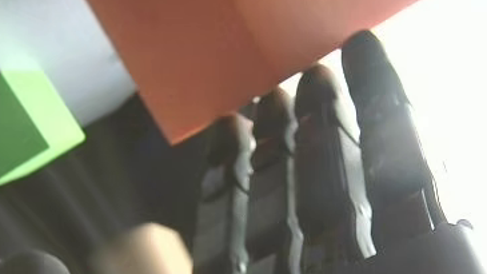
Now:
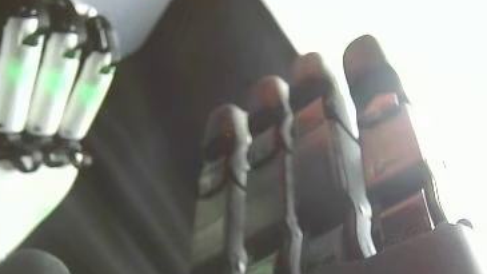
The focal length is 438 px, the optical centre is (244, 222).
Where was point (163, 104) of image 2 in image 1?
[134, 165]
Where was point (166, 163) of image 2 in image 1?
[135, 222]
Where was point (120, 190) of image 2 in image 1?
[89, 249]
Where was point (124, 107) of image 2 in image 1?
[96, 168]
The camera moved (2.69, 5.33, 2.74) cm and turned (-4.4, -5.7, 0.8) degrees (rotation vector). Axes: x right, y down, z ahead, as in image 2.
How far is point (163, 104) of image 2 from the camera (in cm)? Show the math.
In image 1: (134, 165)
Lens distortion: small
Corrected for the turn = (134, 165) rotated by (4.4, 5.7, -0.8) degrees = (177, 133)
Disparity in y = 133 - 104 = 29 px
Pixels from centre = 133 - 222 = -89 px
Depth = (focal length * move down - pixels from centre * move ahead) / disparity = (438 * 5.33 - (-89) * 2.74) / 29 = (2334.54 - (-243.86)) / 29 = 2578.4 / 29 = 88.9 cm
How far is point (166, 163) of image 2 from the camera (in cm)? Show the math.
In image 1: (135, 222)
Lens distortion: small
Corrected for the turn = (135, 222) rotated by (4.4, 5.7, -0.8) degrees = (180, 190)
Disparity in y = 190 - 163 = 27 px
Pixels from centre = 190 - 222 = -32 px
Depth = (focal length * move down - pixels from centre * move ahead) / disparity = (438 * 5.33 - (-32) * 2.74) / 27 = (2334.54 - (-87.68)) / 27 = 2422.22 / 27 = 89.7 cm
